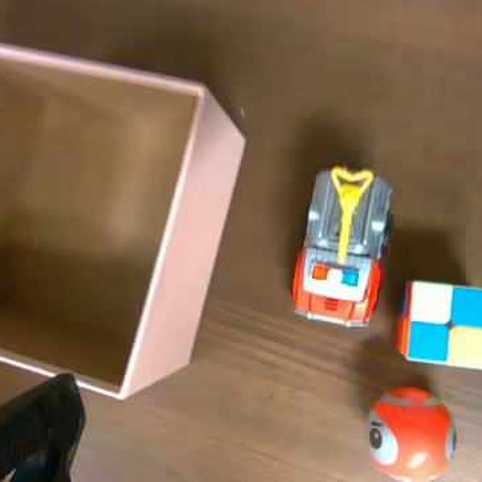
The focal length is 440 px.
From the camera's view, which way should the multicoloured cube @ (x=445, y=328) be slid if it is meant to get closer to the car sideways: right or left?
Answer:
left
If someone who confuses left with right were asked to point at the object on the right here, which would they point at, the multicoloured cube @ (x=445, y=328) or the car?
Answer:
the car
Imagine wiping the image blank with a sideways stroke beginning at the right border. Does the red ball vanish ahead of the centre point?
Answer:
yes
